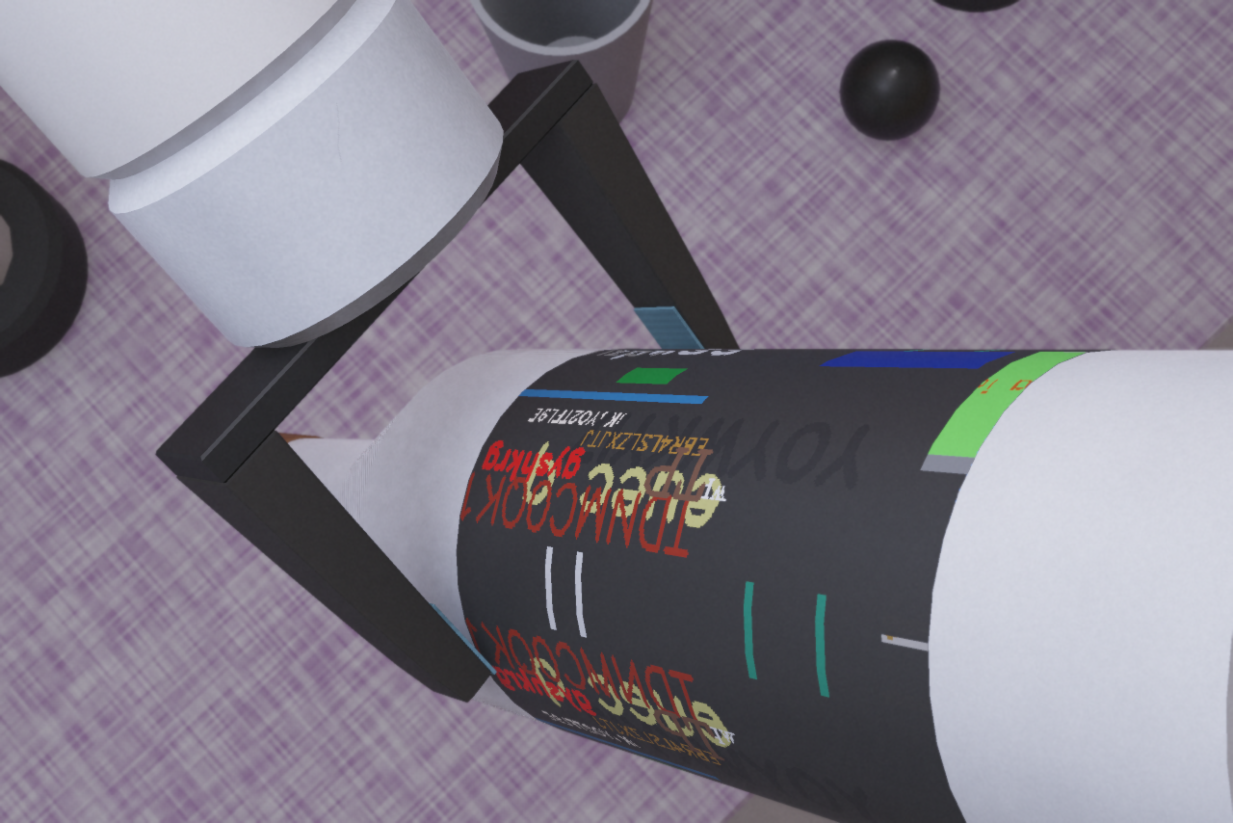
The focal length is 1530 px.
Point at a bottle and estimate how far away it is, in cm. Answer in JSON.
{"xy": [839, 567], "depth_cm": 20.5}
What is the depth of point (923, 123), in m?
0.61
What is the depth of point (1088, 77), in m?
0.63
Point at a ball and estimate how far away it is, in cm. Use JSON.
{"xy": [889, 90], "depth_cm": 59.2}
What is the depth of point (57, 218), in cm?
59.8
